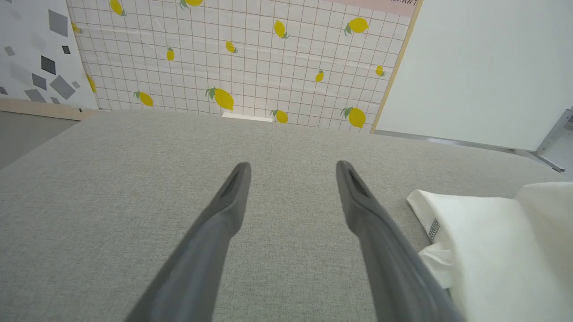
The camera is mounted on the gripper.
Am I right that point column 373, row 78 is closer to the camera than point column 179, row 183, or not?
no
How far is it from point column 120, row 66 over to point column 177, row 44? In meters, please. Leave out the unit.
0.273
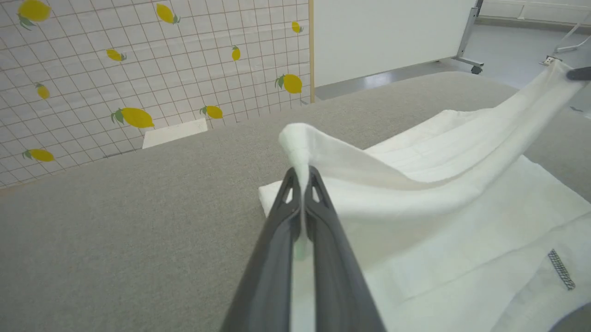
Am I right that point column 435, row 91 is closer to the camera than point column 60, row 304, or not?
no
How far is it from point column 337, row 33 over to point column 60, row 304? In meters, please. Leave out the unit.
1.221
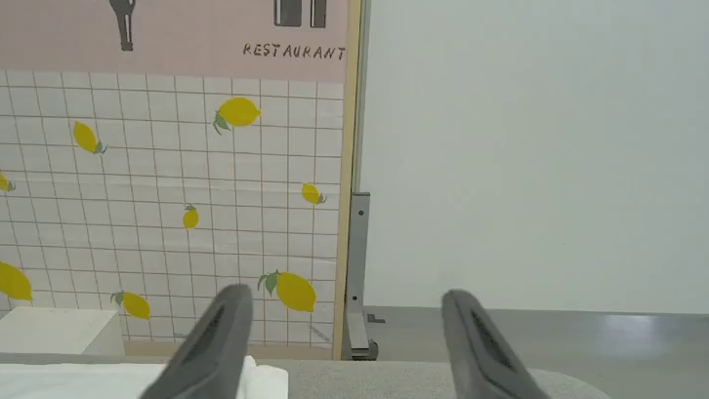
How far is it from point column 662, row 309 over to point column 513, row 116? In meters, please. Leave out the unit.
0.651
